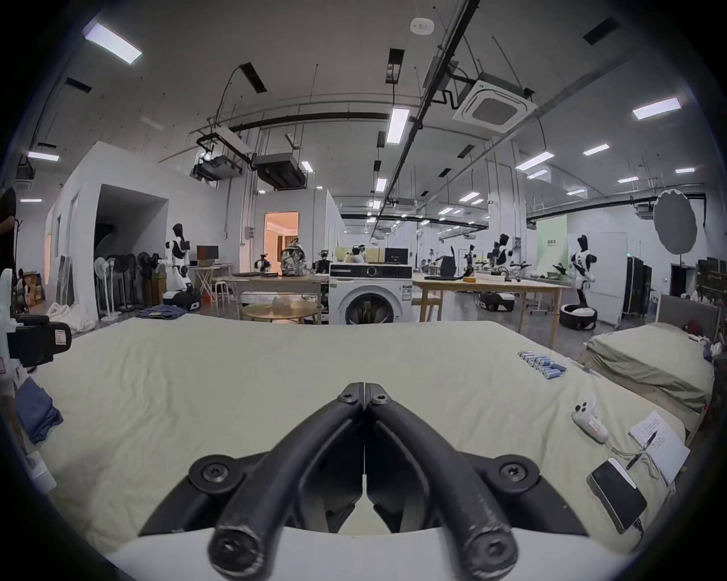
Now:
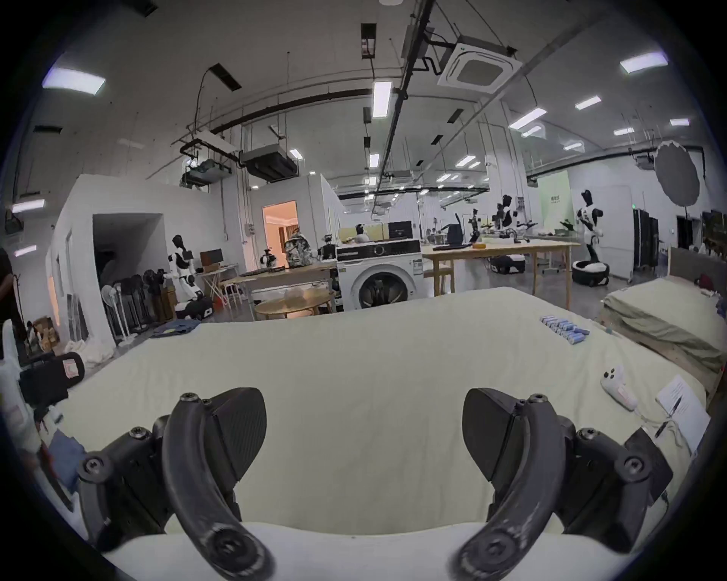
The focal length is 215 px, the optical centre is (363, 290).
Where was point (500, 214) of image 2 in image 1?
[495, 252]
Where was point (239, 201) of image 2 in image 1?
[244, 202]
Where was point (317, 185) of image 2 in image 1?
[322, 200]
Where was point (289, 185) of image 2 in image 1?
[295, 195]
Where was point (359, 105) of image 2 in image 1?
[375, 128]
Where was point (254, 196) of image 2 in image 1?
[259, 200]
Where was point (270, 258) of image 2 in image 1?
[265, 263]
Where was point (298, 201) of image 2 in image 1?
[301, 213]
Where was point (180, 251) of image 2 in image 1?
[178, 240]
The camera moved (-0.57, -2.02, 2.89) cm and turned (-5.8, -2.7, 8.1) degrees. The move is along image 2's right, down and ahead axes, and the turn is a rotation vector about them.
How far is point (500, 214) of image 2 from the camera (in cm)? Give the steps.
Match in image 1: (495, 252)
Lens distortion: too large to triangulate
Estimated depth ≈ 376.1 cm
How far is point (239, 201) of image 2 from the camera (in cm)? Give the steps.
Match in image 1: (244, 202)
Lens distortion: too large to triangulate
Estimated depth ≈ 531.5 cm
